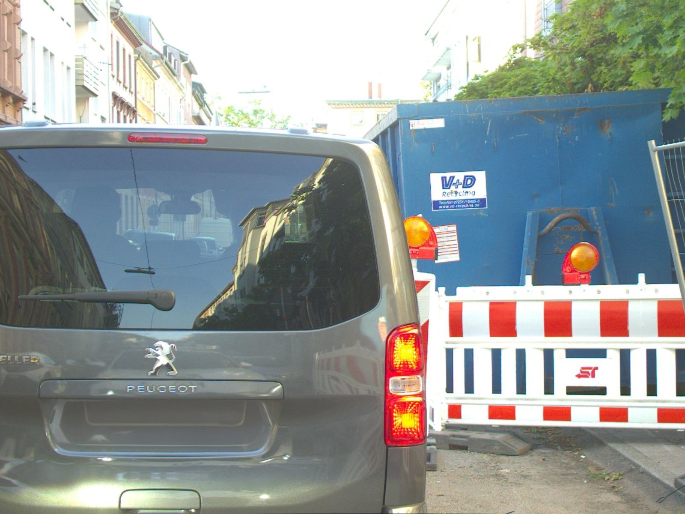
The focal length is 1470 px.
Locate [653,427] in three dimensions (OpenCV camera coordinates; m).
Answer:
(2.12, 1.15, 9.95)

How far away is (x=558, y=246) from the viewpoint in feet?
38.4

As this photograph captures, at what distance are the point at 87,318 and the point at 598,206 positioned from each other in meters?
7.61

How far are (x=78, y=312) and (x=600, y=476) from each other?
18.5ft

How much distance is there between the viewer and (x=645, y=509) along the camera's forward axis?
27.6 ft

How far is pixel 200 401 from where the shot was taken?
15.5 ft

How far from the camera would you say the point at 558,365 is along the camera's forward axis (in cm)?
1172

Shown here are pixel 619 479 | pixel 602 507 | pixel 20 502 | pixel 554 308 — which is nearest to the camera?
pixel 20 502

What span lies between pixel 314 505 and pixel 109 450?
0.68m

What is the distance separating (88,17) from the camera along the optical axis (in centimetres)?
4944

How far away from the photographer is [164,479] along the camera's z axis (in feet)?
15.5

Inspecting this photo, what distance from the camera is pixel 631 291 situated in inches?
461

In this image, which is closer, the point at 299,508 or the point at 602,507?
the point at 299,508

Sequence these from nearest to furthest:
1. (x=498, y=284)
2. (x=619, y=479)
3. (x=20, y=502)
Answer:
(x=20, y=502) < (x=619, y=479) < (x=498, y=284)

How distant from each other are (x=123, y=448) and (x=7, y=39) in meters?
30.9

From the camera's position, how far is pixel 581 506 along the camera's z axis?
841 centimetres

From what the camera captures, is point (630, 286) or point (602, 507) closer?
point (602, 507)

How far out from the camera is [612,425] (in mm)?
10067

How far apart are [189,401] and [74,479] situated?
0.43 m

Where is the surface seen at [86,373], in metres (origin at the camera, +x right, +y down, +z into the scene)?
(-0.81, 0.37, 4.66)

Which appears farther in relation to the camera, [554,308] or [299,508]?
[554,308]

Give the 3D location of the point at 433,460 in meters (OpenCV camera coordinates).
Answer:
(0.30, 0.67, 4.89)

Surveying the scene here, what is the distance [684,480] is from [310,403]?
484cm
